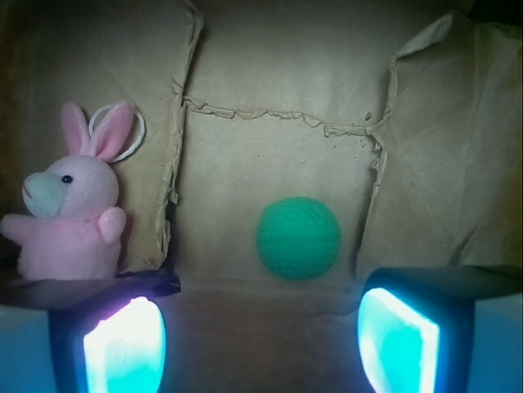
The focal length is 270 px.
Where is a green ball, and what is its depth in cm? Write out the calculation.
Location: (299, 231)
Opposite edges: (257, 238), (340, 238)
Span in pixels = 340 - 257 = 83 px
True span: about 3.6 cm
Distance from the camera = focal length * true span / span in pixels = 270 * 3.6 / 83 = 11.7 cm
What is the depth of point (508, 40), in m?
0.114
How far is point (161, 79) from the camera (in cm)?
13.3
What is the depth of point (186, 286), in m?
0.146
